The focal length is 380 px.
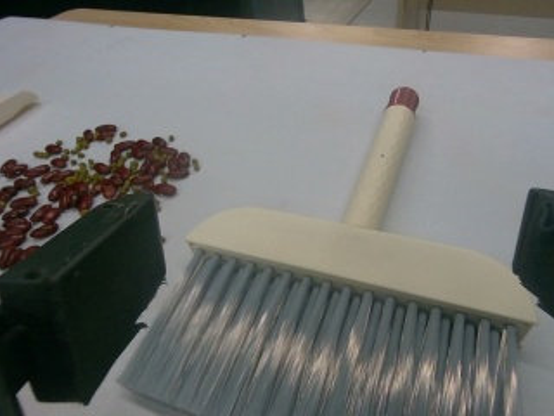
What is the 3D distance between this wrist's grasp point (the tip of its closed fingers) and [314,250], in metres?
0.067

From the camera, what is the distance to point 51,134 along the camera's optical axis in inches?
13.05

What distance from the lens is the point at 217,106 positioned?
326 millimetres

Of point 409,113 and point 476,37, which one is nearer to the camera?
point 409,113

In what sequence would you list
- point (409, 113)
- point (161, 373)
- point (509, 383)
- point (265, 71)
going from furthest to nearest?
point (265, 71), point (409, 113), point (161, 373), point (509, 383)

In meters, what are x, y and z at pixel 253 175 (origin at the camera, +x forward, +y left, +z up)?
(0.255, 0.015, 0.021)

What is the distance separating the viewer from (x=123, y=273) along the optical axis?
0.076m

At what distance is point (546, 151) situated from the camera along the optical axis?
23.0 centimetres

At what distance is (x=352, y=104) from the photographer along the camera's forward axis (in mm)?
300

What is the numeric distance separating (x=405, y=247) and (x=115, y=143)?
0.242 meters

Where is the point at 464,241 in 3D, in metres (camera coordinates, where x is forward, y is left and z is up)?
(0.191, -0.100, -0.018)

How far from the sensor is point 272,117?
0.303 meters

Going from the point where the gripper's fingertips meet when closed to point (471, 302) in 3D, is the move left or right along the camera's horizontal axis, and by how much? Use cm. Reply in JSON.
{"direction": "right", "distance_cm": 6.1}

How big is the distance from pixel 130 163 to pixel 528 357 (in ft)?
0.868

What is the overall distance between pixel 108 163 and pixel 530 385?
0.942 ft

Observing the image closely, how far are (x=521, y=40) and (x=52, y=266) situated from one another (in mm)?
475

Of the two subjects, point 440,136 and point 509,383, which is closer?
point 509,383

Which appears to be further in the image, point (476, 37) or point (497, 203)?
point (476, 37)

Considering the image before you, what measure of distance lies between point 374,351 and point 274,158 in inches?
6.00

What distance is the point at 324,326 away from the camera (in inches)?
6.50

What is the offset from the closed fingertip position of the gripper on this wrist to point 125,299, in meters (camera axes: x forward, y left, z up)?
(-0.035, 0.048, -0.011)

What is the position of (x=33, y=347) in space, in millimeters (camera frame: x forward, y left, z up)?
(65, 39, -23)

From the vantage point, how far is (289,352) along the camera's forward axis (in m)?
0.165

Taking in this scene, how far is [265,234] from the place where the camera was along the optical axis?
0.618 feet

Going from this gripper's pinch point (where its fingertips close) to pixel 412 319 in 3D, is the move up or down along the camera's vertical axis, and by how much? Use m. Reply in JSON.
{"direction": "down", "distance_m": 0.040}

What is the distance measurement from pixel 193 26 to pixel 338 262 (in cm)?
47.1

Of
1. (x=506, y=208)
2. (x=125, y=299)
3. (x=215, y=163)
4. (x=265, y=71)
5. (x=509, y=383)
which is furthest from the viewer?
(x=265, y=71)
